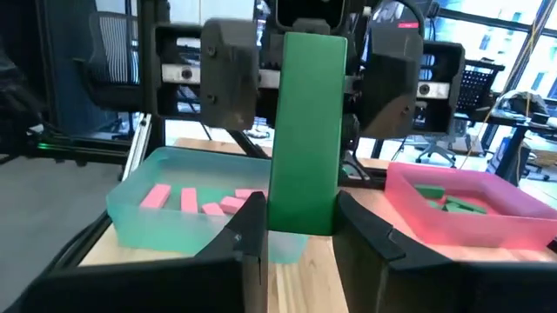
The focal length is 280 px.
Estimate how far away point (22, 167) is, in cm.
207.1
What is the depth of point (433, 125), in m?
0.176
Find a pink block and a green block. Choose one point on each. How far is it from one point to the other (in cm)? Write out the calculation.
Pink block: pixel (155, 199), depth ≈ 40.6 cm
Green block: pixel (306, 144), depth ≈ 9.9 cm
Gap across the image ≈ 20.5 cm
Depth gap = 40.6 - 9.9 = 30.7 cm
Distance = √(gap across the image² + depth gap²) = √(20.5² + 30.7²) = 36.9 cm
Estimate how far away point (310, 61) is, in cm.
10.1
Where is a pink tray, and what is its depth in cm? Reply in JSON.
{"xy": [517, 226], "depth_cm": 45.3}
